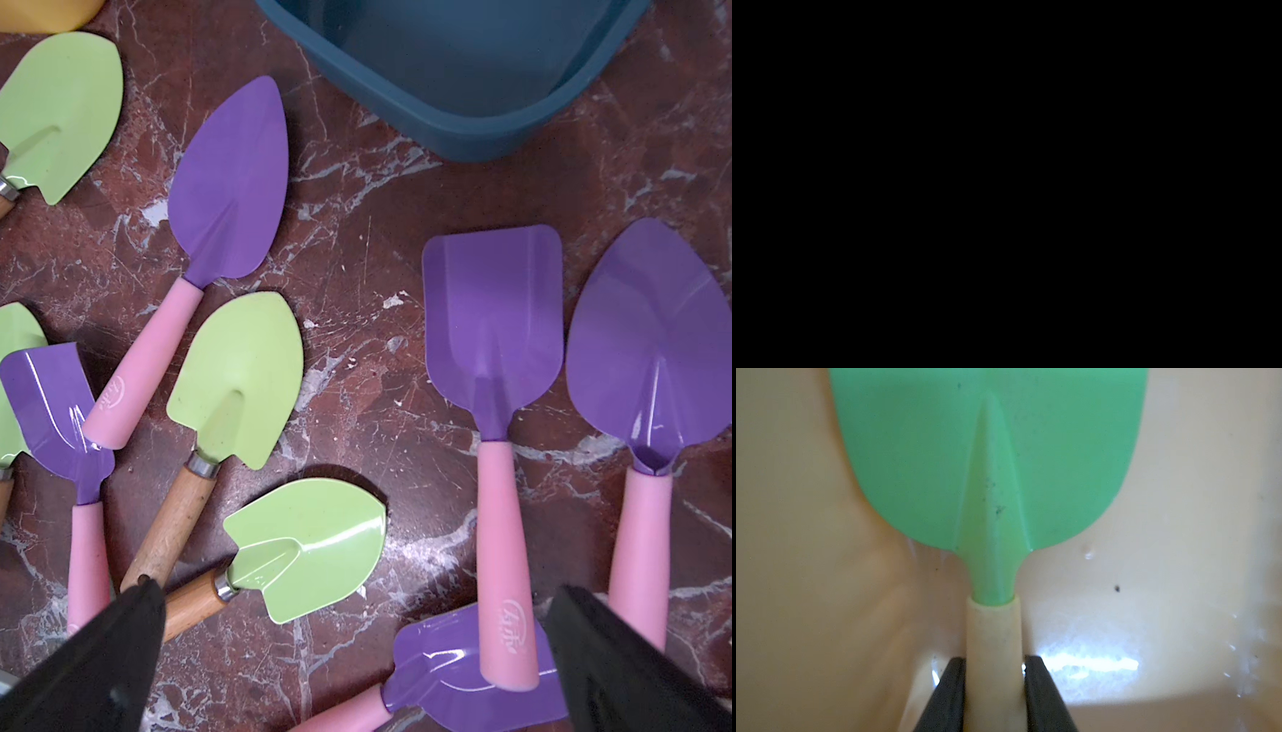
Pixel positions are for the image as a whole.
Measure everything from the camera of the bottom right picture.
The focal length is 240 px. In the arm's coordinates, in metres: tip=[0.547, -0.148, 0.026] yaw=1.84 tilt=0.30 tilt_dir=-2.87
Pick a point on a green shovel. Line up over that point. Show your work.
Green shovel: at (988, 448)
Where the gripper would land: (996, 669)
Gap right in the picture ~ -0.002 m
Gap up in the picture ~ 0.075 m
Picture right, in the arm's axes = (cos(yaw), sin(yaw)) = (cos(1.84), sin(1.84)) = (-0.266, 0.964)
Picture up, in the arm's axes = (-sin(yaw), cos(yaw)) = (-0.964, -0.266)
Move = gap right * picture right + gap up * picture up = -0.002 * (-0.266, 0.964) + 0.075 * (-0.964, -0.266) = (-0.072, -0.022) m
Target = tip + move = (0.547, -0.148) + (-0.072, -0.022) = (0.475, -0.170) m
Distance to move = sqrt((-0.072)**2 + (-0.022)**2) = 0.075 m
Lined up before moving (within 0.02 m)? 0.075 >= 0.02, so no
